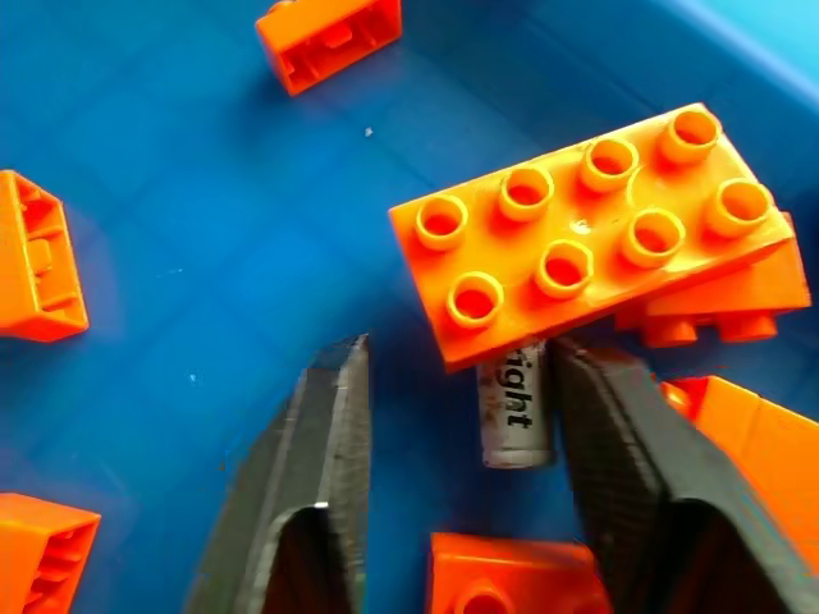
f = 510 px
Prompt: Is the pixel column number of the large orange plate brick at (599, 230) higher than that of the image's centre column?
A. no B. yes
Response: B. yes

Prompt: Taking the top-left corner as the origin, which would have the maximum y pixel coordinate, the silver battery at (516, 407) or the large orange plate brick at (599, 230)?
A. the large orange plate brick B. the silver battery
Response: B. the silver battery

Prompt: If a waterline drawn on the image rose steadily from its bottom edge, which of the large orange plate brick at (599, 230) or the silver battery at (516, 407) would it reach first?
A. the large orange plate brick B. the silver battery
Response: B. the silver battery

